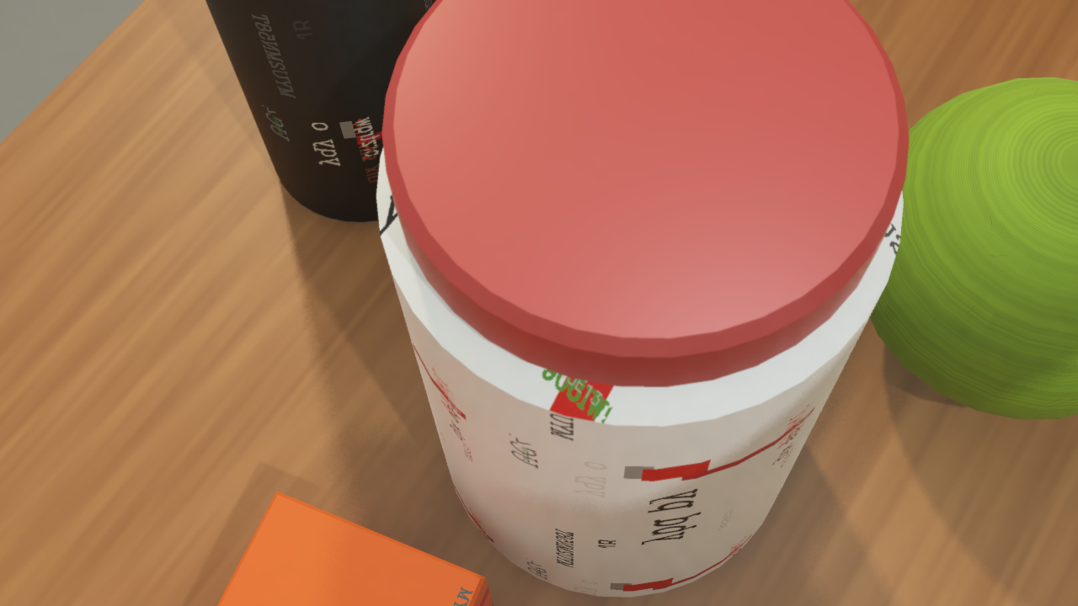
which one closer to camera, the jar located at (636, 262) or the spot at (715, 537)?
jar located at (636, 262)
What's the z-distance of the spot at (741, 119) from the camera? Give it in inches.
7.2
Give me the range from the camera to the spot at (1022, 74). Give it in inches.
14.1
